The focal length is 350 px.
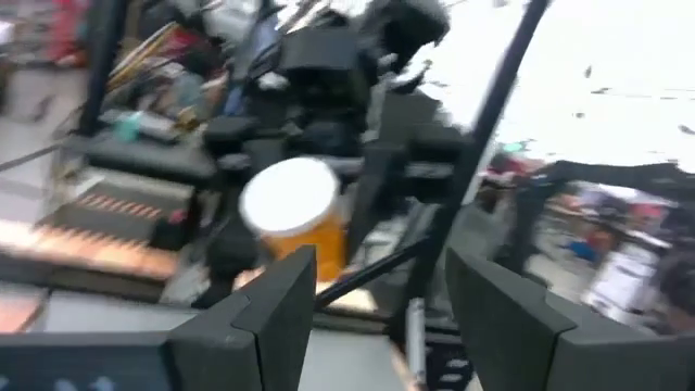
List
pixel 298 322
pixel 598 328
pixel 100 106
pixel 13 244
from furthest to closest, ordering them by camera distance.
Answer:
1. pixel 100 106
2. pixel 13 244
3. pixel 298 322
4. pixel 598 328

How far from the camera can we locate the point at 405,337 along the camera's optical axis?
709 mm

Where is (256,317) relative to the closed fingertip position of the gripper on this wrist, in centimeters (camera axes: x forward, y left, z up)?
(-4.7, 2.7, -0.2)

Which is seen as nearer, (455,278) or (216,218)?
(455,278)

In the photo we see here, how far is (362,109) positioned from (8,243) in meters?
0.665

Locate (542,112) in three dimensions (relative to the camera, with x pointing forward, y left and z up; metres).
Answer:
(3.569, -1.958, 0.881)

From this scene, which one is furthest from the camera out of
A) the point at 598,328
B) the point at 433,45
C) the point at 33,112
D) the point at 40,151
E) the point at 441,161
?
the point at 33,112

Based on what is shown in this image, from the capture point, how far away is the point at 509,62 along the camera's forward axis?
615 millimetres

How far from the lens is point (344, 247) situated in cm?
19.8

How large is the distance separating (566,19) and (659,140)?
140.6 centimetres

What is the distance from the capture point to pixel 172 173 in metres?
0.830

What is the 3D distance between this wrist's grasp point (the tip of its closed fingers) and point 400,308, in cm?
64.5

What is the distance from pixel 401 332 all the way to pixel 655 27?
3.761 metres

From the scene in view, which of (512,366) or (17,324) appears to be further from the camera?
(17,324)

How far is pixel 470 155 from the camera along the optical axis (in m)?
0.654

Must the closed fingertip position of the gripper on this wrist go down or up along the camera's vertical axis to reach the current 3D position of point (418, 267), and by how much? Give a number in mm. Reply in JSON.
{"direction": "down", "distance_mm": 116}

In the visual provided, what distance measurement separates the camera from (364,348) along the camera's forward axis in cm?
66.4

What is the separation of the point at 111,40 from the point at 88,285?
52.7 cm

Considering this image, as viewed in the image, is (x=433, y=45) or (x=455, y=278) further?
(x=433, y=45)

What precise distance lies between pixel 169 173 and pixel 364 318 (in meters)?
0.561

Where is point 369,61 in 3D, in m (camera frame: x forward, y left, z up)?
(0.213, -0.012, 0.083)

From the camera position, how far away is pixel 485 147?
0.648 m

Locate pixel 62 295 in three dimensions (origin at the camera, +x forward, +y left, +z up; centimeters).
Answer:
(52.1, 43.2, -14.6)

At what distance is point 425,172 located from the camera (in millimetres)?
239

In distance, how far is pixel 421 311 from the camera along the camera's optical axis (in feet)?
2.318

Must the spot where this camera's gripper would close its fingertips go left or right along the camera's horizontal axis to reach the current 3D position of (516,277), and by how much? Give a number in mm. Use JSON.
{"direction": "right", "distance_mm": 28}

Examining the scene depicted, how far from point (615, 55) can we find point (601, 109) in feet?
1.537
